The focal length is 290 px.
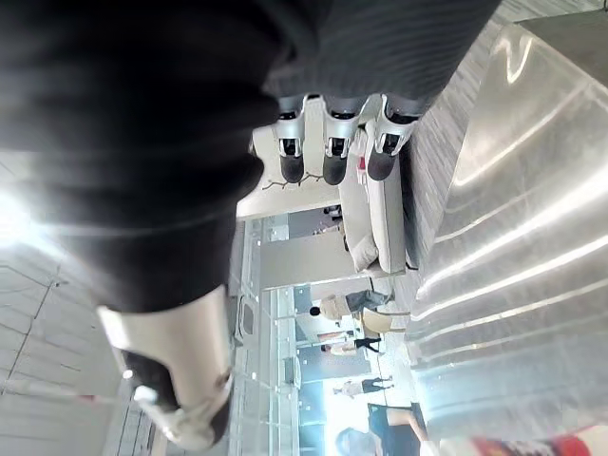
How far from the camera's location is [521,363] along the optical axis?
25.1 centimetres

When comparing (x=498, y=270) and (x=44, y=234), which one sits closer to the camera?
(x=44, y=234)

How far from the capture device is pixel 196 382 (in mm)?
76

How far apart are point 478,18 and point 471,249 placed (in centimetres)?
29.5

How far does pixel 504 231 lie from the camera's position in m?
0.258

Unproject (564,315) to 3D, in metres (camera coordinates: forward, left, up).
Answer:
(0.202, -0.189, -0.054)

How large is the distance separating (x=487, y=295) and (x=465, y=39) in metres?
0.288

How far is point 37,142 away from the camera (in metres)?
0.045

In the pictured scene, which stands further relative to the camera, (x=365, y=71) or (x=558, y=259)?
(x=558, y=259)

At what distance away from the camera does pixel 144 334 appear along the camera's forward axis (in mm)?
67

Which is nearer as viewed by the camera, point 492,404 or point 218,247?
point 218,247

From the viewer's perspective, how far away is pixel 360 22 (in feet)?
0.201

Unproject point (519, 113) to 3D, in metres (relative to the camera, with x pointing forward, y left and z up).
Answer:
(0.234, -0.182, 0.103)

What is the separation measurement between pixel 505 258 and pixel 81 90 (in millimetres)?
312

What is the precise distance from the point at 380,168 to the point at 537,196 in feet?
0.475

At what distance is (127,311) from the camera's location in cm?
6.5

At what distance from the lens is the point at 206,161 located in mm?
54

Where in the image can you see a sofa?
(381, 218)
